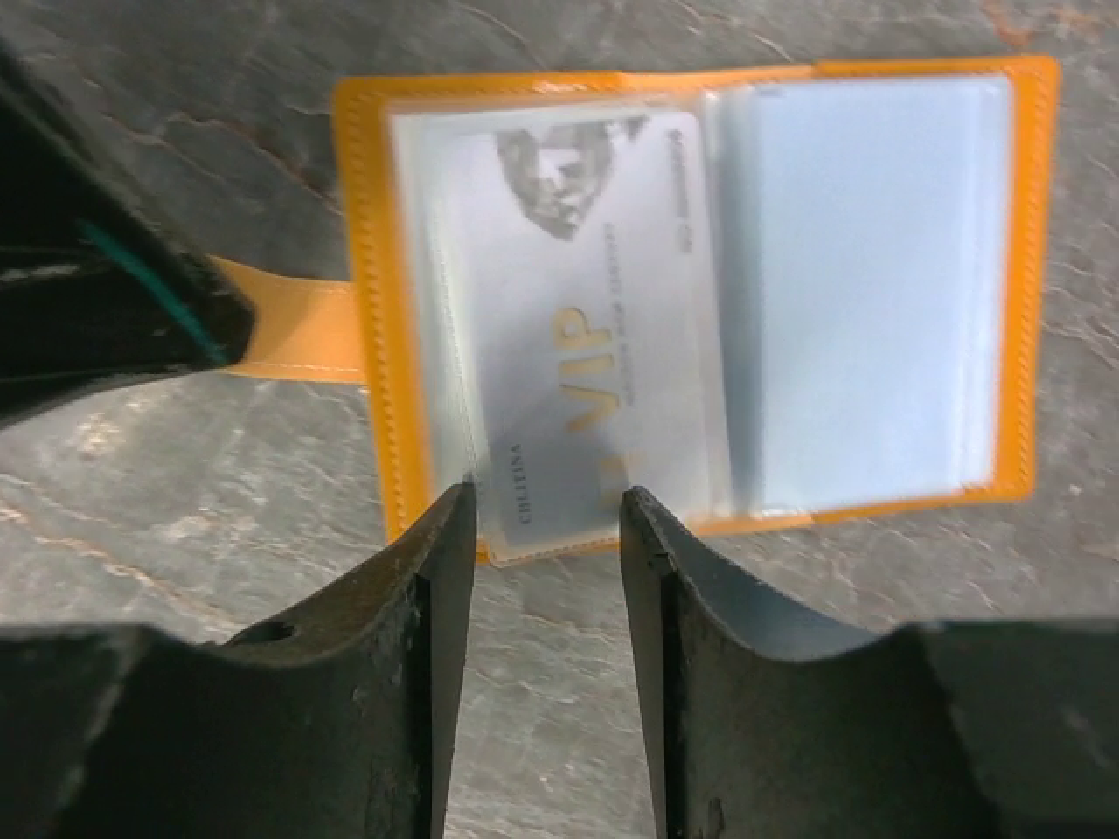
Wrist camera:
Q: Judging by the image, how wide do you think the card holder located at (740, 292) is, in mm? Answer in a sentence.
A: For the card holder located at (740, 292), the width is 104 mm.
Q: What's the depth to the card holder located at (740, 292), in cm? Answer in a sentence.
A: Seen from the camera, the card holder located at (740, 292) lies at a depth of 15 cm.
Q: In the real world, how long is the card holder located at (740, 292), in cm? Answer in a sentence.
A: Tip to tip, the card holder located at (740, 292) measures about 16 cm.
